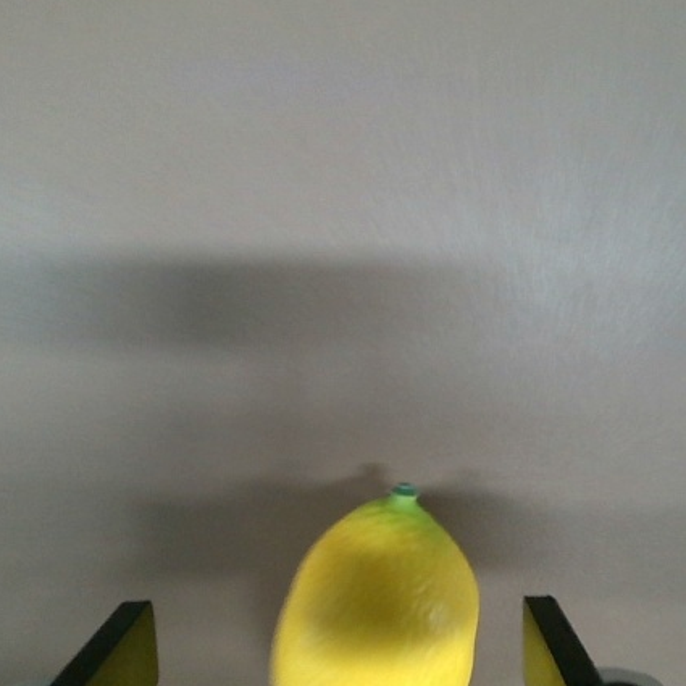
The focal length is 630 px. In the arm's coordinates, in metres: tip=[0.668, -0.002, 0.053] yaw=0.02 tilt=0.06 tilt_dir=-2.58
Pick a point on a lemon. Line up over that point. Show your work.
Lemon: pixel (372, 657)
Going straight down, the gripper lands at: (343, 594)
Gap right in the picture ~ 0.008 m
Gap up in the picture ~ -0.013 m
Picture right, in the arm's axes = (cos(yaw), sin(yaw)) = (cos(0.02), sin(0.02)) = (1.000, 0.020)
Picture up, in the arm's axes = (-sin(yaw), cos(yaw)) = (-0.020, 1.000)
Move = gap right * picture right + gap up * picture up = 0.008 * (1.000, 0.020) + (-0.013) * (-0.020, 1.000) = (0.008, -0.013) m
New position = tip + move = (0.668, -0.002) + (0.008, -0.013) = (0.676, -0.015) m
Distance to move = sqrt(0.008**2 + (-0.013)**2) = 0.015 m
Lined up before the move (within 0.02 m)? 0.015 < 0.02, so yes
